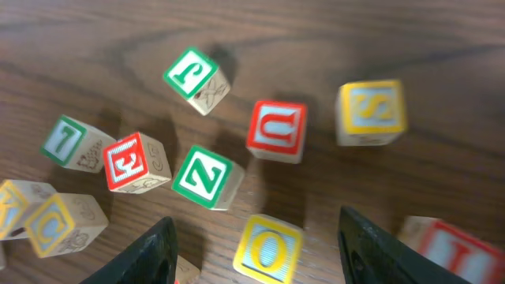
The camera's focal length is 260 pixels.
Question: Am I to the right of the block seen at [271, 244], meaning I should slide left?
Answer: no

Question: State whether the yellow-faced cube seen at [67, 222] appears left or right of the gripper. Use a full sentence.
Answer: To reach the yellow-faced cube seen at [67, 222], the hand has to go left.

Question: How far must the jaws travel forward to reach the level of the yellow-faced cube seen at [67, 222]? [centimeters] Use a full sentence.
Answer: The gripper's remaining advance to be level with the yellow-faced cube seen at [67, 222] is 5.0 cm.

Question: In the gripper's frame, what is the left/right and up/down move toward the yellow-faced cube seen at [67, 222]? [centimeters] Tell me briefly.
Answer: Go 11.4 cm to the left and 4.1 cm down.

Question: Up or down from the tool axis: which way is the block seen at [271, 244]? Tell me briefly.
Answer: Move down.

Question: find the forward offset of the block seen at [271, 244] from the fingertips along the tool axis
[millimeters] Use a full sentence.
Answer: The fingertips would come level with the block seen at [271, 244] after a forward move of 25 mm.

